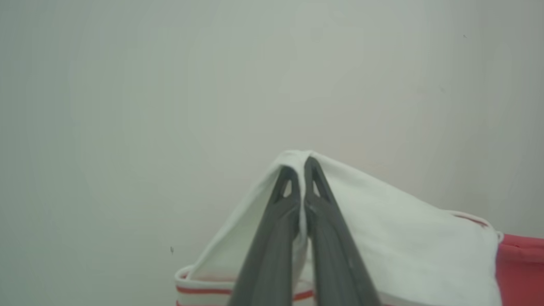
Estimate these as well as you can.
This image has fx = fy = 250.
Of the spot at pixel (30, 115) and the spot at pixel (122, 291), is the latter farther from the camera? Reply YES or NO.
YES.
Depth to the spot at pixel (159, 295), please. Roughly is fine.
14 inches.
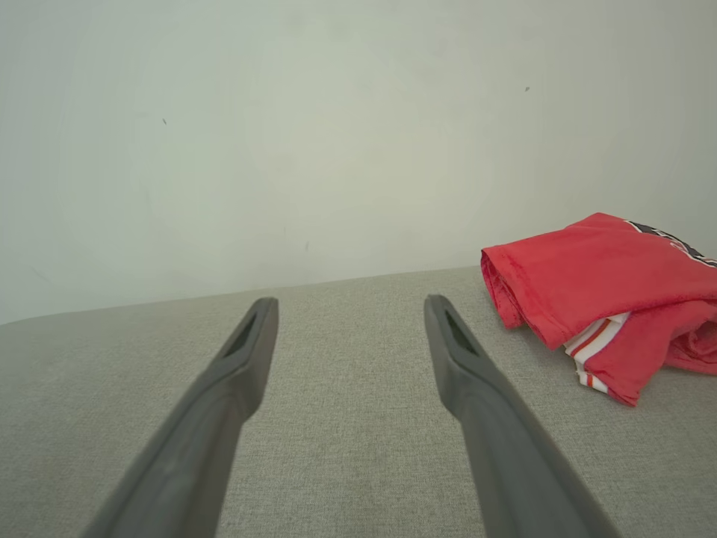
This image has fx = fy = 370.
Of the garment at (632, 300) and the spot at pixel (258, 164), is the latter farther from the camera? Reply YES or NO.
YES.
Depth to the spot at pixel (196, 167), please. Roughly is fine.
25 inches.
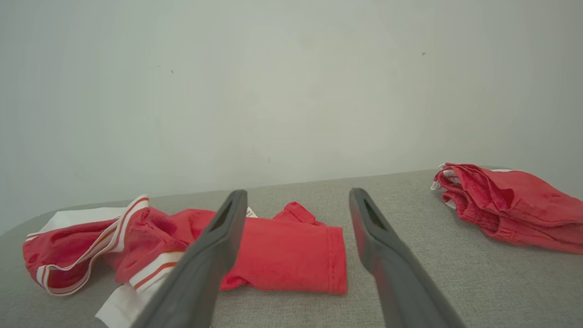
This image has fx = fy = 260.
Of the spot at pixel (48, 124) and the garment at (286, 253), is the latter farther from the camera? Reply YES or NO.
NO.
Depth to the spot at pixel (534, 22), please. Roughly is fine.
19 inches.
